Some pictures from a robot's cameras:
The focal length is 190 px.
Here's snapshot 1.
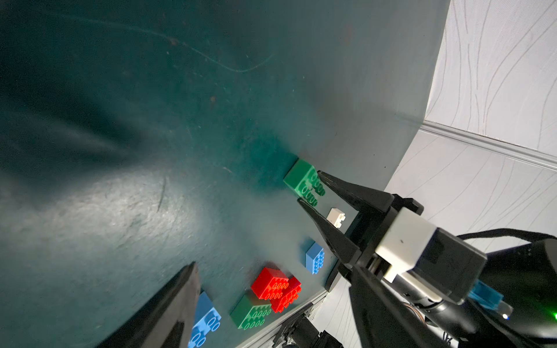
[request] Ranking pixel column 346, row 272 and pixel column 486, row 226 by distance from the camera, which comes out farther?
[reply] pixel column 486, row 226
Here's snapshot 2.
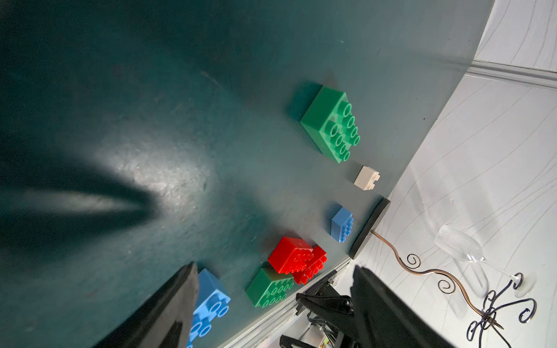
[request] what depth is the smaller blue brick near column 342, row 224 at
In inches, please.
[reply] 12.2
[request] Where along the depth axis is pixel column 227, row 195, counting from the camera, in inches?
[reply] 5.0
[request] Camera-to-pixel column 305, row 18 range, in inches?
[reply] 4.1
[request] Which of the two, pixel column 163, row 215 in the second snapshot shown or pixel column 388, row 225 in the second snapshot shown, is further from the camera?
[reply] pixel column 388, row 225 in the second snapshot shown
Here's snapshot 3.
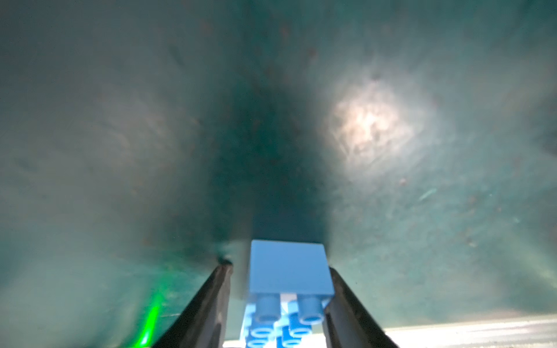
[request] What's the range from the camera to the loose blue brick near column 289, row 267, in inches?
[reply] 3.0
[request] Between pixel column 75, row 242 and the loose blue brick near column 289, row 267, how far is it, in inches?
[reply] 3.4
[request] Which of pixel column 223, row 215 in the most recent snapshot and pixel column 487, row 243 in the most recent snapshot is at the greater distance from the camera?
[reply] pixel column 487, row 243 in the most recent snapshot
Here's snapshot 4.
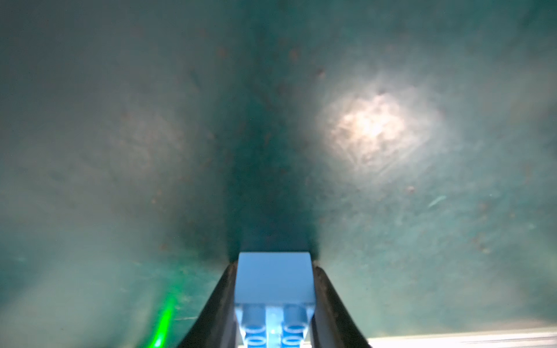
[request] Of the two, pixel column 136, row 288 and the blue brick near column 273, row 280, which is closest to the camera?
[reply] blue brick near column 273, row 280
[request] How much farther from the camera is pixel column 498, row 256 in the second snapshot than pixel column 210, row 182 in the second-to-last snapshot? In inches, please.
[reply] 19.1
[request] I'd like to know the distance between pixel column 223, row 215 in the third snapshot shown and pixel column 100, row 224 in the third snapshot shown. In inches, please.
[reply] 1.8
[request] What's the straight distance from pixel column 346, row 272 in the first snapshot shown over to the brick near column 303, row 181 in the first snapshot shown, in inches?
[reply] 4.2
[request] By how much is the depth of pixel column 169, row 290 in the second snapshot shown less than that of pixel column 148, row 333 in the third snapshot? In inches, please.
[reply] 2.6
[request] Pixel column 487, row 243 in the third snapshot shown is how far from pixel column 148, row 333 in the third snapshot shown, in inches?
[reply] 8.7
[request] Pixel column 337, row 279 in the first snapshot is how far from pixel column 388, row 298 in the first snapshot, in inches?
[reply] 27.7
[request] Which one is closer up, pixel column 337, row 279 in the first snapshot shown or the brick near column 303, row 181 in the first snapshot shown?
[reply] brick near column 303, row 181 in the first snapshot shown
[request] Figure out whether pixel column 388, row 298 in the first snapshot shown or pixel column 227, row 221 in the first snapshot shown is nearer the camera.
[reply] pixel column 388, row 298 in the first snapshot shown
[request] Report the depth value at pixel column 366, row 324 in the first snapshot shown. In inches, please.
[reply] 3.2
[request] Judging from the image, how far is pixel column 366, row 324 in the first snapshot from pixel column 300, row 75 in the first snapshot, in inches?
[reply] 6.2
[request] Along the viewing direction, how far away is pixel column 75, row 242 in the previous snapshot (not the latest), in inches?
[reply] 3.0
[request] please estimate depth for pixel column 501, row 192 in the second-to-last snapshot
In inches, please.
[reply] 2.8
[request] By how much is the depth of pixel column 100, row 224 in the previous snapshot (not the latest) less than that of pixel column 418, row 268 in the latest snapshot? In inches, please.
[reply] 1.0
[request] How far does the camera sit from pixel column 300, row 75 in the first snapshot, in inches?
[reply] 6.4
